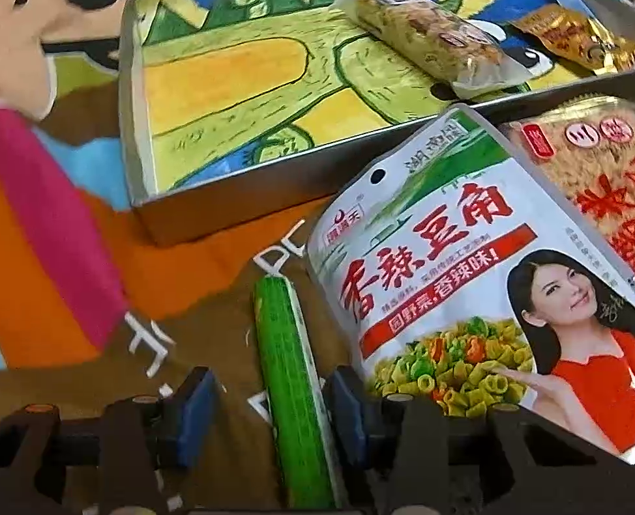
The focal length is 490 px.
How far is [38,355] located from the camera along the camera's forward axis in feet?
0.52

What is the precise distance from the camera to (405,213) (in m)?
0.17

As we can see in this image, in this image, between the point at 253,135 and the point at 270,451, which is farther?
the point at 253,135

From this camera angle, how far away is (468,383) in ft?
0.39

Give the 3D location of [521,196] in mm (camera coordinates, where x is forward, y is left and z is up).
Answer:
(149, -68, 20)

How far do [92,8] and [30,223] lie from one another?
0.24 metres

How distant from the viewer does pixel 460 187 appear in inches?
6.45

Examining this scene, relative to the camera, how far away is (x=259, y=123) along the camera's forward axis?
26.6cm

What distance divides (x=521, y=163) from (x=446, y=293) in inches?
2.33

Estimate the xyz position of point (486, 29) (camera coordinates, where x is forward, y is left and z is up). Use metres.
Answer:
(0.305, -0.124, 0.163)

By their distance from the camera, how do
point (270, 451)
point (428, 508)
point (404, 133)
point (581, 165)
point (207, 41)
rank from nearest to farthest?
point (428, 508) → point (270, 451) → point (581, 165) → point (404, 133) → point (207, 41)

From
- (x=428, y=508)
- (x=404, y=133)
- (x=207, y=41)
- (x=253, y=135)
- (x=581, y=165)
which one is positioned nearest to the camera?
(x=428, y=508)

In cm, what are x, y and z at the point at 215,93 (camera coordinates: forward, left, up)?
(28.7, 6.3, 10.4)

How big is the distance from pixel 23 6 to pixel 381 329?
14.83 inches

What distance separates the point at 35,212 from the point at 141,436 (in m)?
0.17

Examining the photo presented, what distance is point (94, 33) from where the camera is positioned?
12.78 inches

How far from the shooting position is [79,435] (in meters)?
0.08

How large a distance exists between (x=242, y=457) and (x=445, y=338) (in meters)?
0.07

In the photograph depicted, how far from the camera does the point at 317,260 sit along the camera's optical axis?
189 mm

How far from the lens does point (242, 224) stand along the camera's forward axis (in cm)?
22.3

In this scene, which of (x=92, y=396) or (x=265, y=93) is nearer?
(x=92, y=396)

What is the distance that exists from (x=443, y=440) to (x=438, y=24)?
0.25 meters

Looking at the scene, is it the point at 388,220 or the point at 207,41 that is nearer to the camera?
the point at 388,220
